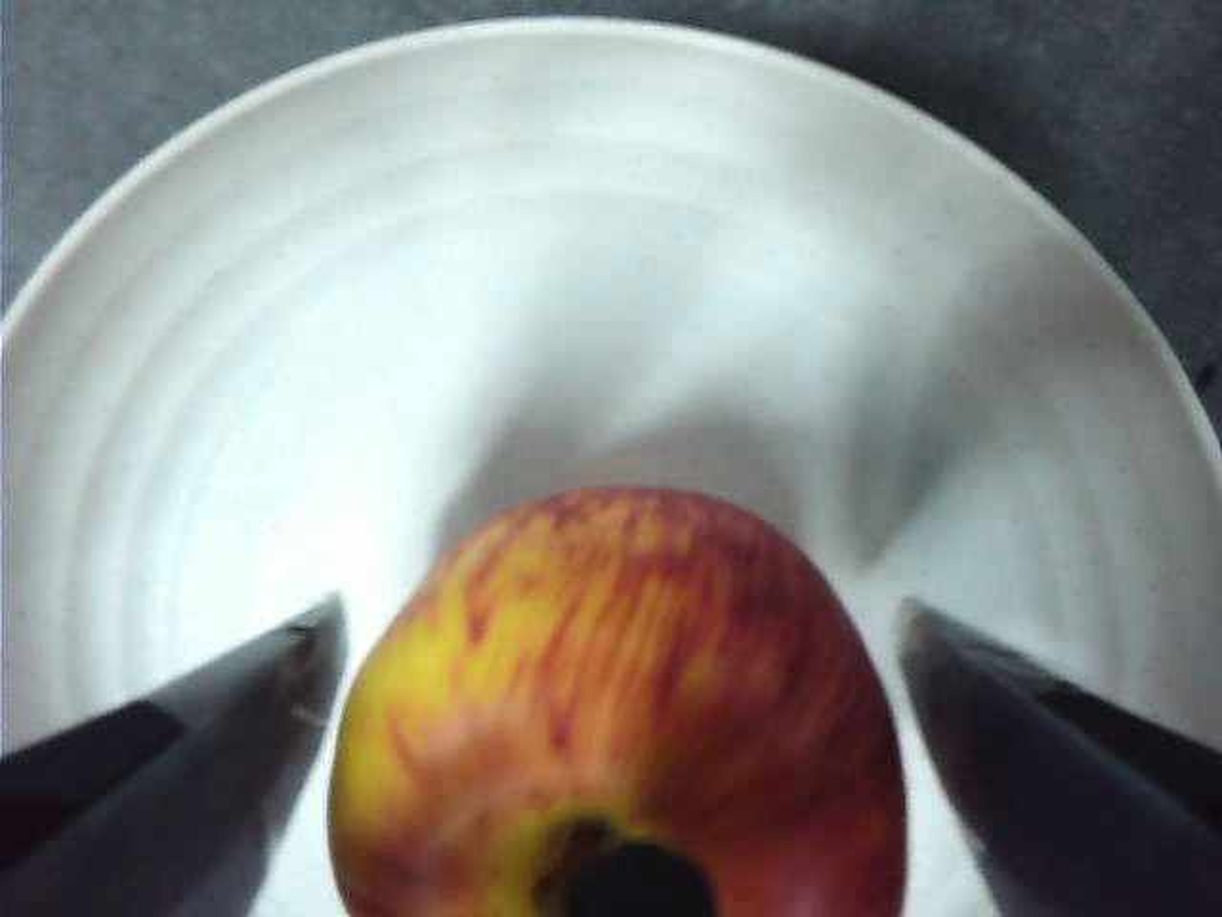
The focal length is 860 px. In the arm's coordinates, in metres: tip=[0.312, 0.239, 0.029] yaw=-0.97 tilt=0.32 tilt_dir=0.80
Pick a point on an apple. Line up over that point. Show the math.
Apple: pixel (621, 705)
Where the gripper would land: (625, 622)
Offset right in the image: about 0.003 m
Offset up in the image: about 0.006 m (as if seen from straight overhead; perspective puts the point's pixel below the landing spot)
Image right, in the arm's axes = (cos(yaw), sin(yaw)) = (cos(-0.97), sin(-0.97)) = (0.565, -0.825)
Image up, in the arm's axes = (-sin(yaw), cos(yaw)) = (0.825, 0.565)
Move = offset right * image right + offset up * image up = 0.003 * (0.565, -0.825) + 0.006 * (0.825, 0.565) = (0.007, 0.001) m
Target = tip + move = (0.312, 0.239) + (0.007, 0.001) = (0.319, 0.240) m
Distance to move = sqrt(0.007^2 + 0.001^2) = 0.007 m
Lined up before moving (within 0.02 m)? 0.007 < 0.02, so yes
